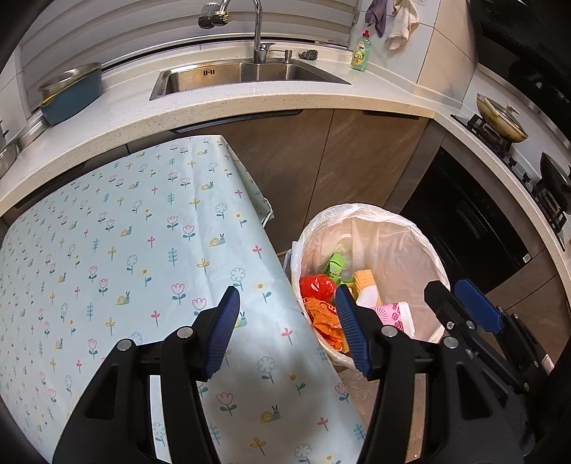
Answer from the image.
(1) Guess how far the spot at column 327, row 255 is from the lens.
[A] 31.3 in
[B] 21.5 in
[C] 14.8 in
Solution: C
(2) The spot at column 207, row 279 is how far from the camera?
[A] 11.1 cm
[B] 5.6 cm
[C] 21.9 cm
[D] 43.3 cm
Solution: C
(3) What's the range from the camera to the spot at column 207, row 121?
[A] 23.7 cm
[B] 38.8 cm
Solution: B
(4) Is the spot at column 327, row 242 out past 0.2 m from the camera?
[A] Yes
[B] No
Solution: A
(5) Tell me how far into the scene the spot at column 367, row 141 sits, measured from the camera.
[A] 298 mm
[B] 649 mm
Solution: B
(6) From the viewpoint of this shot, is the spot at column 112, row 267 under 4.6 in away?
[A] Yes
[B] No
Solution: B
